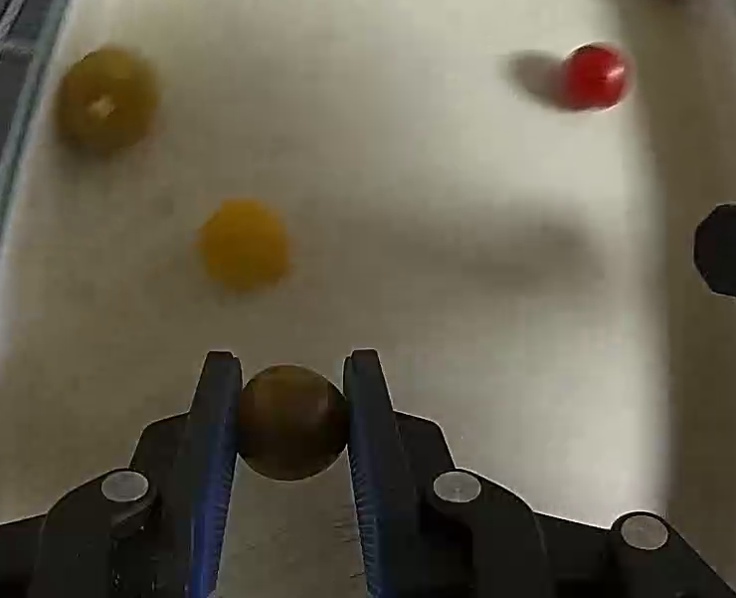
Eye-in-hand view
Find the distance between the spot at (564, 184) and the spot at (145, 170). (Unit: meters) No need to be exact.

About 0.12 meters.

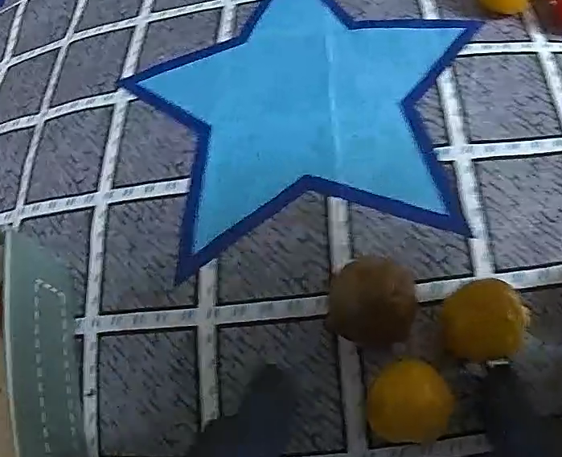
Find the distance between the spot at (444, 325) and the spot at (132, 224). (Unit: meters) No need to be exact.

About 0.10 meters.

